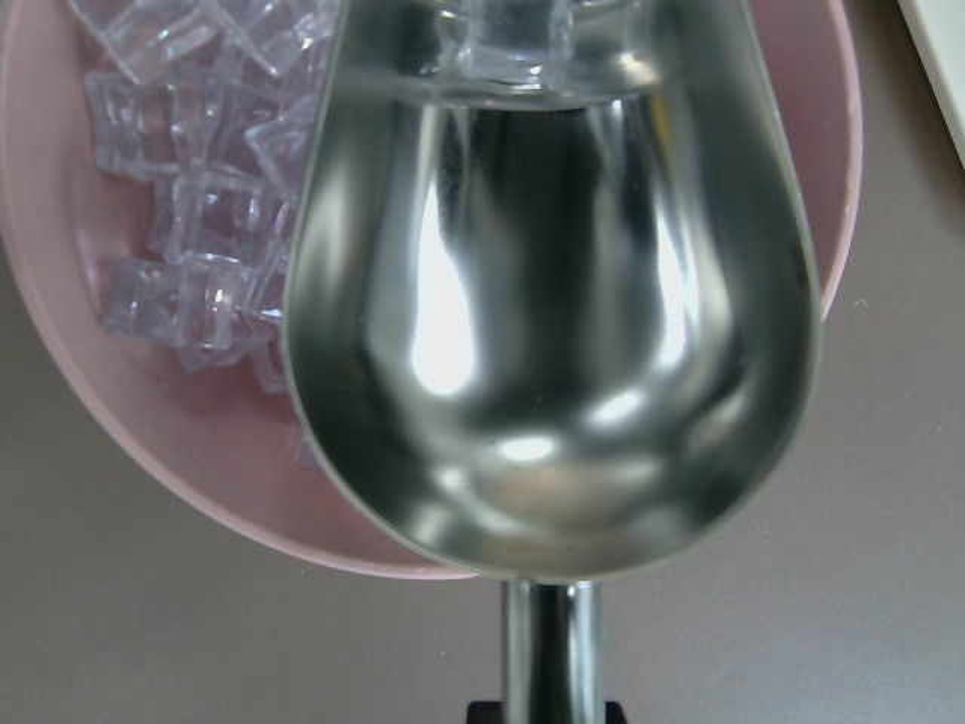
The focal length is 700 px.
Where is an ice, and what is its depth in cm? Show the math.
Location: (148, 139)
Edge pixels: (94, 125), (201, 125)
Apparent size = 201 − 94 = 107 px
Physical size ≈ 2.6 cm
Depth = focal length × physical size / apparent size = 700 × 2.6 / 107 = 17.0 cm
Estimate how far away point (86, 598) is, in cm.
25.9
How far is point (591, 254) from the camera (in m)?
0.145
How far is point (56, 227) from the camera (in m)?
0.164
